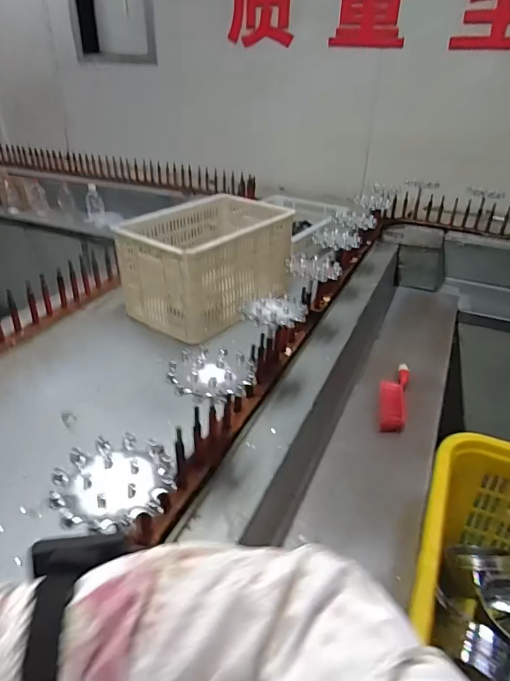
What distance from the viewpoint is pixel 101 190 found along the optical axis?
2582 millimetres

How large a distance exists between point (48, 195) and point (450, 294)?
7.150 feet

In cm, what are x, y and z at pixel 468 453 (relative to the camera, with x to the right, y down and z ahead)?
(45.6, 24.1, 97.9)

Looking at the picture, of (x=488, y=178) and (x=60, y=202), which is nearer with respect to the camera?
(x=488, y=178)

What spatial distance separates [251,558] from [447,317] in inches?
61.21

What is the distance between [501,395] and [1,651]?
67.16 inches

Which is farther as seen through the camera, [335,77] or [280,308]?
[335,77]

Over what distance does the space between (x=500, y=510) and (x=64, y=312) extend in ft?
3.941

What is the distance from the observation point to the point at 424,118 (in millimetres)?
2017

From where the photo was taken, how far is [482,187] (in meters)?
1.870

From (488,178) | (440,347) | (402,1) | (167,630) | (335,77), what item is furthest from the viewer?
(335,77)

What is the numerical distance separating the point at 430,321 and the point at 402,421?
0.613 m

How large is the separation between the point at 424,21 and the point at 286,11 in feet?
2.272

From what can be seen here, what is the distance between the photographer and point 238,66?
2.483 meters

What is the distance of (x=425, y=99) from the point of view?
199.6 cm

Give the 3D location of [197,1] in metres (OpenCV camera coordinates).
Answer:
(-0.305, -1.786, 2.386)

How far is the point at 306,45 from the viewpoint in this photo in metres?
2.305

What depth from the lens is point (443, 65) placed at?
78.62 inches

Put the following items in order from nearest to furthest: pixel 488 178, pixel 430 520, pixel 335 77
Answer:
1. pixel 430 520
2. pixel 488 178
3. pixel 335 77

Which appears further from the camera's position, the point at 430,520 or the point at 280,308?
the point at 280,308

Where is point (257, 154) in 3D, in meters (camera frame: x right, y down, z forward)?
(0.015, -1.082, 2.639)

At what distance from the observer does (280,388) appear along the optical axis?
1052mm

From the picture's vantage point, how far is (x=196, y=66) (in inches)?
100.10
